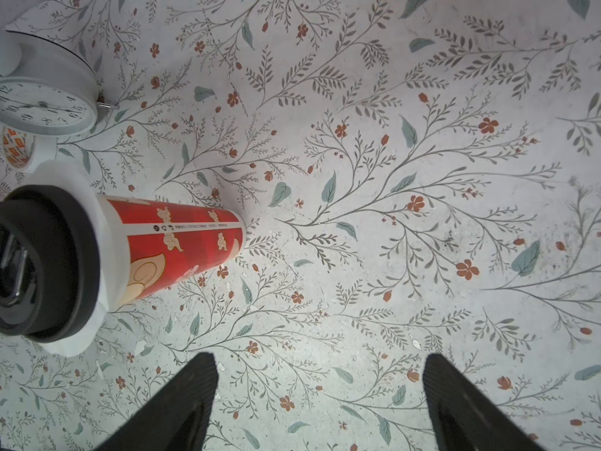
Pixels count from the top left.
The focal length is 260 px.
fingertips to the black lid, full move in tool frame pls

Looks like 15.0 cm left, 1.6 cm up and 4.9 cm forward.

